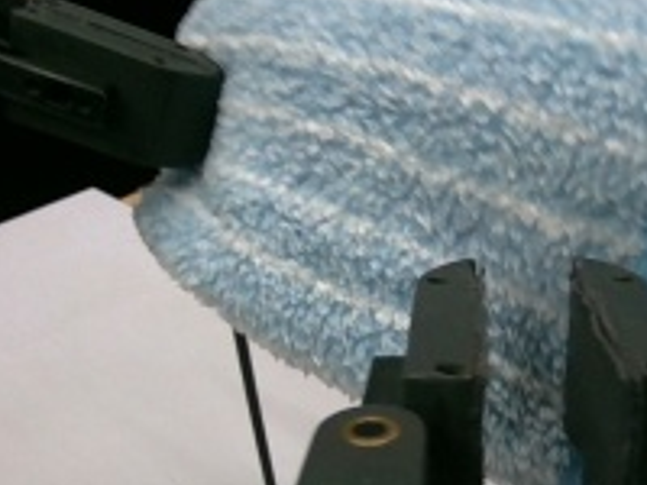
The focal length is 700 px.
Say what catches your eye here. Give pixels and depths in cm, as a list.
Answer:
- cloth (460,147): 13.5 cm

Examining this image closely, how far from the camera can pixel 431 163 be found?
0.139m

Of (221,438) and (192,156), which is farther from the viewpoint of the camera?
(221,438)

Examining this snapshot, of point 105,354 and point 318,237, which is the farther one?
point 105,354

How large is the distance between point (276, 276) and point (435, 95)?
5.1 centimetres

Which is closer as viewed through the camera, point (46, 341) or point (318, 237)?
point (318, 237)

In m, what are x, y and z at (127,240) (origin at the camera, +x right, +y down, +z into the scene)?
(-0.165, -0.001, 0.653)

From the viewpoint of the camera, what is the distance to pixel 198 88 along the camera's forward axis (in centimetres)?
16.1

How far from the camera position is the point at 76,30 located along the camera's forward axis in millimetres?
164

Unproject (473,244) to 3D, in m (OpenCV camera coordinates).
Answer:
(0.029, 0.000, 0.135)

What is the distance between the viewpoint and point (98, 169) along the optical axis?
1.800 meters

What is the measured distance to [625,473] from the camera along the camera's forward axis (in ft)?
0.234

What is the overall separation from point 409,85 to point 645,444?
9.0cm

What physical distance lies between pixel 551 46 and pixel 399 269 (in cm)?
5.2

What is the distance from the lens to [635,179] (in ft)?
0.385

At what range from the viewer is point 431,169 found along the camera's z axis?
0.455 ft

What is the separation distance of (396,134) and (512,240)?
33mm

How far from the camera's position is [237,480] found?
15.81 inches
